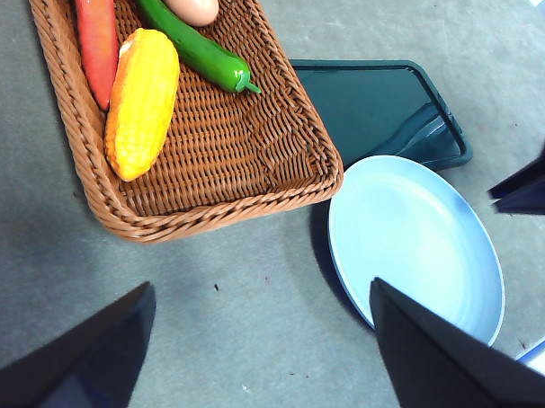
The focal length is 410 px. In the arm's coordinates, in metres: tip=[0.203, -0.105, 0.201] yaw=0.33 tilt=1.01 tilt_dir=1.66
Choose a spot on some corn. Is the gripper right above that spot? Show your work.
Corn: at (142, 101)
Going straight down, the gripper lands at: (163, 393)
Gap right in the picture ≈ -0.051 m
Gap up in the picture ≈ 0.178 m
Picture right, in the arm's axes = (cos(yaw), sin(yaw)) = (cos(0.33), sin(0.33)) = (0.946, 0.324)
Picture up, in the arm's axes = (-sin(yaw), cos(yaw)) = (-0.324, 0.946)
Move = gap right × picture right + gap up × picture up = -0.051 × (0.946, 0.324) + 0.178 × (-0.324, 0.946) = (-0.106, 0.152) m
Target = tip + move = (0.203, -0.105) + (-0.106, 0.152) = (0.097, 0.047) m
Distance to move = √((-0.106)² + 0.152²) = 0.185 m
Lined up (within 0.02 m)? 0.185 ≥ 0.02, so no
